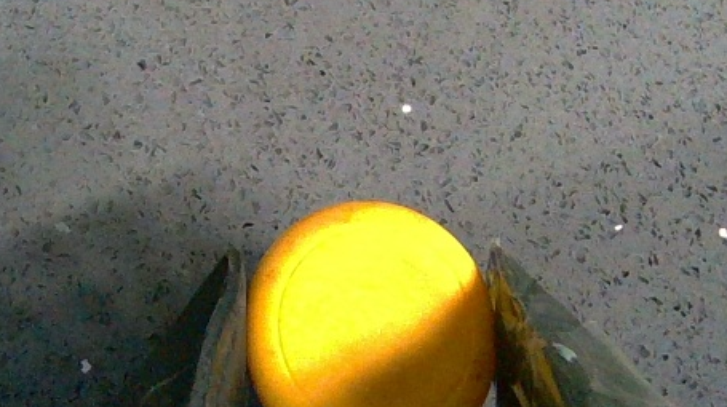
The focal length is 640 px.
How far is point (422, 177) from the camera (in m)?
0.187
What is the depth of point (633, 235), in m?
0.184
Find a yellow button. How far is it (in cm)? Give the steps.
Pixel: (373, 348)
Edge pixels: (248, 335), (492, 335)
Span in the image = 492 - 248 = 244 px
Physical span ≈ 3.5 cm
Depth = focal length · physical span / span in the image = 640 · 3.5 / 244 = 9.2 cm
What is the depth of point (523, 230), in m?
0.182
